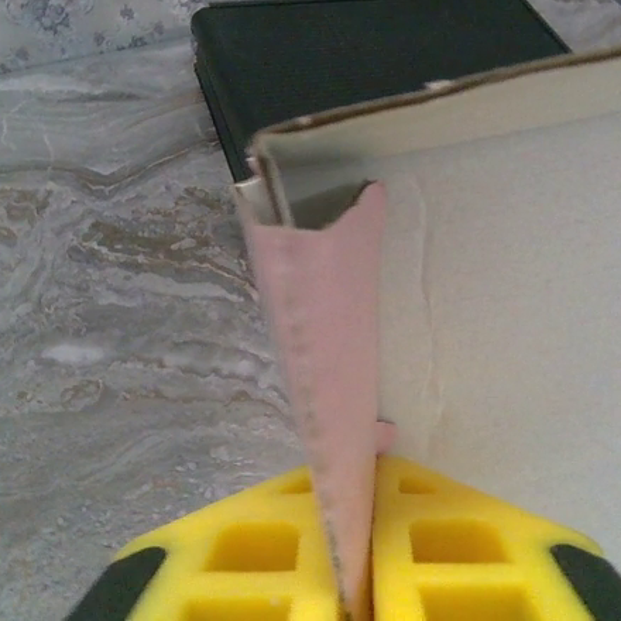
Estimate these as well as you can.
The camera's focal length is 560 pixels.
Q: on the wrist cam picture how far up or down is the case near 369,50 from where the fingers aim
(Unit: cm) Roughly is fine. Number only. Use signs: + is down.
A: -5
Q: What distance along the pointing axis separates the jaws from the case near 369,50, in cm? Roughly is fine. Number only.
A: 38
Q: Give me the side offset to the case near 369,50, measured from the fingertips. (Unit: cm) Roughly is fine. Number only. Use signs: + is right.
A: +1
